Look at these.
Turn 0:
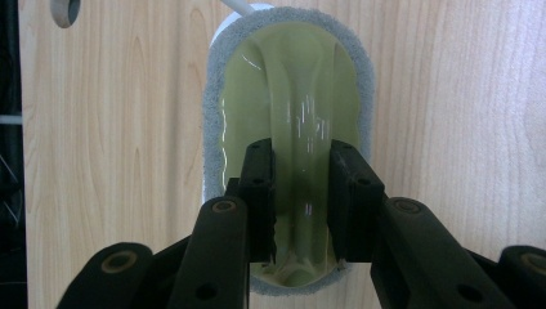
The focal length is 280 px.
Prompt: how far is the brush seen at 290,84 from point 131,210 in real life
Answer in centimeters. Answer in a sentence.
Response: Between point 131,210 and the brush seen at 290,84, the distance is 23.1 centimeters.

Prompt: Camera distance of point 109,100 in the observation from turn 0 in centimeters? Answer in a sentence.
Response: The range from the camera to point 109,100 in the observation from turn 0 is 26.3 centimeters.

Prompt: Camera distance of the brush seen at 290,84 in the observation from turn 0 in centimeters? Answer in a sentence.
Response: The distance from the camera to the brush seen at 290,84 in the observation from turn 0 is 9.5 centimeters.

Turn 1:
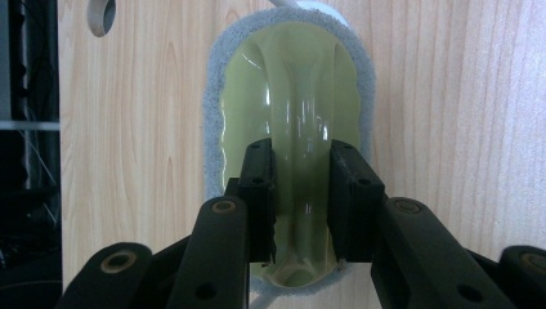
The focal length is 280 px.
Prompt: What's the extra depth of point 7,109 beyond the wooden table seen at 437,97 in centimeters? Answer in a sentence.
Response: The front-to-back separation from the wooden table seen at 437,97 back to point 7,109 is 96.4 centimeters.

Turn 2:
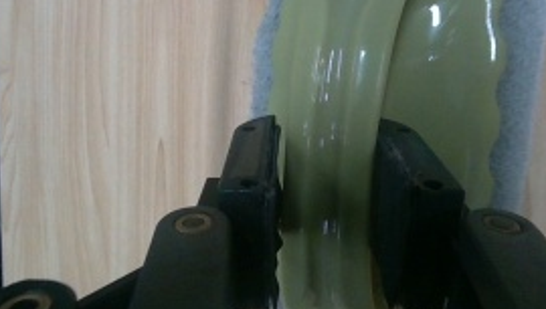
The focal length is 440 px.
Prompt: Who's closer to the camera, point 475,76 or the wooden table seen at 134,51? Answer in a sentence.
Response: Of the wooden table seen at 134,51 and point 475,76, the one nearer the lens is point 475,76.

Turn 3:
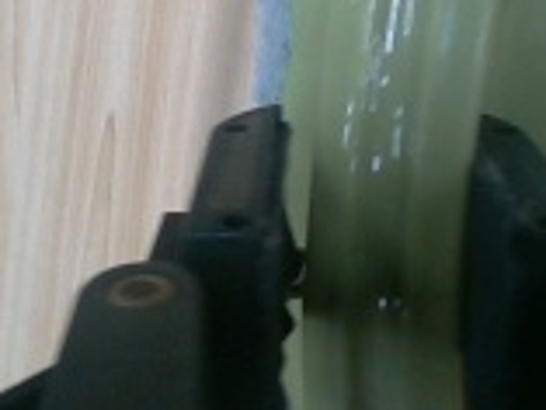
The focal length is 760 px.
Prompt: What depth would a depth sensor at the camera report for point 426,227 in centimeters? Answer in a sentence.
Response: Point 426,227 is at a depth of 9.3 centimeters.

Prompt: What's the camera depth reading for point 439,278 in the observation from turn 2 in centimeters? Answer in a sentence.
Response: Seen from the camera, point 439,278 in the observation from turn 2 lies at a depth of 8.0 centimeters.

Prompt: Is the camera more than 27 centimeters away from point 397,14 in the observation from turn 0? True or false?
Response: False

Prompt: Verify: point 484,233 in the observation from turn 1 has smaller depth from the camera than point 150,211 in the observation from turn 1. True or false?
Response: True

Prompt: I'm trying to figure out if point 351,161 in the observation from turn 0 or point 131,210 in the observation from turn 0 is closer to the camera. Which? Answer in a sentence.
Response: When point 351,161 in the observation from turn 0 and point 131,210 in the observation from turn 0 are compared by distance to the camera, the closer is point 351,161 in the observation from turn 0.

